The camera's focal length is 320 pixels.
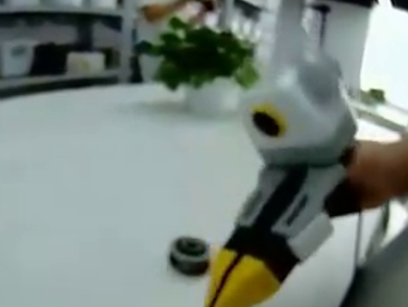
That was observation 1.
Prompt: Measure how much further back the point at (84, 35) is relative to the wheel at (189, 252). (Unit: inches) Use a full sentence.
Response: The additional distance from the camera to the point at (84, 35), beyond the wheel at (189, 252), is 96.7 inches.

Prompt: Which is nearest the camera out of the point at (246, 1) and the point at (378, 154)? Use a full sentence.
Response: Of the point at (246, 1) and the point at (378, 154), the one in front from the camera's view is the point at (378, 154).

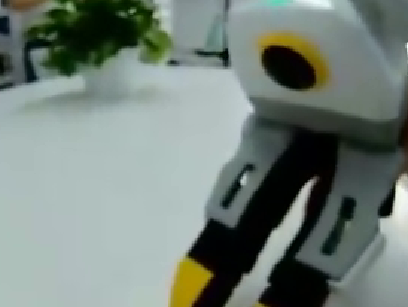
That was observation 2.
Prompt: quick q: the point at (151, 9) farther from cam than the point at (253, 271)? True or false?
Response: True

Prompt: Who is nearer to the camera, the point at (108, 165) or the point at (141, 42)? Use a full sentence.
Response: Of the point at (141, 42) and the point at (108, 165), the one nearer the lens is the point at (108, 165).

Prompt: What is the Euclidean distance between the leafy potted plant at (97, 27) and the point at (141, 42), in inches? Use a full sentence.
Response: The Euclidean distance from the leafy potted plant at (97, 27) to the point at (141, 42) measures 4.3 inches.

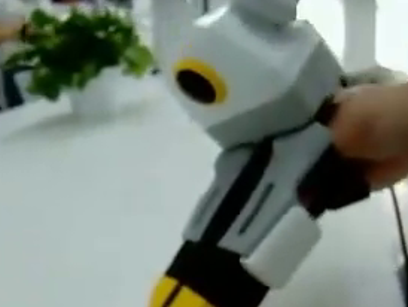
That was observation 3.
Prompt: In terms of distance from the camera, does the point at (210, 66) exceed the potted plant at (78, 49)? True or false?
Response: False

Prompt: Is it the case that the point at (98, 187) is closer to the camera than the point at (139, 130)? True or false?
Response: True

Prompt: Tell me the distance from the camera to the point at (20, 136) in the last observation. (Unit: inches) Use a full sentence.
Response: Along the camera's viewing axis, the point at (20, 136) in the last observation is 26.6 inches out.

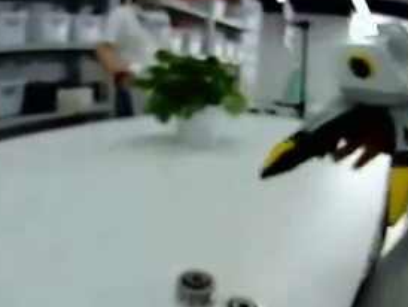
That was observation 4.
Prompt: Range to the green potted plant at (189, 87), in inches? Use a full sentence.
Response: As far as I can tell, the green potted plant at (189, 87) is 37.0 inches from the camera.

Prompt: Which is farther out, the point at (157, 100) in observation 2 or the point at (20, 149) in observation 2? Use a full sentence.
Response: Out of the point at (157, 100) in observation 2 and the point at (20, 149) in observation 2, the one further from the camera is the point at (157, 100) in observation 2.

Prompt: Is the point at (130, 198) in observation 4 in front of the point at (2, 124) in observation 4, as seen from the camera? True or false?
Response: True

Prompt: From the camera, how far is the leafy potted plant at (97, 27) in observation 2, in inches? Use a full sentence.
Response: The leafy potted plant at (97, 27) in observation 2 sits 26.1 inches from the camera.

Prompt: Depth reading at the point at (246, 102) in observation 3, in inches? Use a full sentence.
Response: The photo places the point at (246, 102) in observation 3 at a depth of 5.6 inches.

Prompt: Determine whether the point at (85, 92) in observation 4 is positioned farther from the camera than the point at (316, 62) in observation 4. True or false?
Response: False

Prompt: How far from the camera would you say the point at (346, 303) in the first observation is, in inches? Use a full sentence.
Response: In camera coordinates, the point at (346, 303) in the first observation has a depth of 11.8 inches.

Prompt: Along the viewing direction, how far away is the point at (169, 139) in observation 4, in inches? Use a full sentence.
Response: Measured from the camera, the point at (169, 139) in observation 4 is 42.7 inches away.

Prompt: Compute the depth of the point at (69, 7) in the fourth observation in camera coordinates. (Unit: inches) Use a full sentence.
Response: Looking through the camera, the point at (69, 7) in the fourth observation is about 101.0 inches away.

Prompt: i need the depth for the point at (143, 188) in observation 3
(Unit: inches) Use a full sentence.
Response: The point at (143, 188) in observation 3 appears at a camera distance of 14.9 inches.

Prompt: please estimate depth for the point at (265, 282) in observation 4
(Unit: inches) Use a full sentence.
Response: From where the picture was taken, the point at (265, 282) in observation 4 is about 13.4 inches away.

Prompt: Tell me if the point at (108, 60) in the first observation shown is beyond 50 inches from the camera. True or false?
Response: True

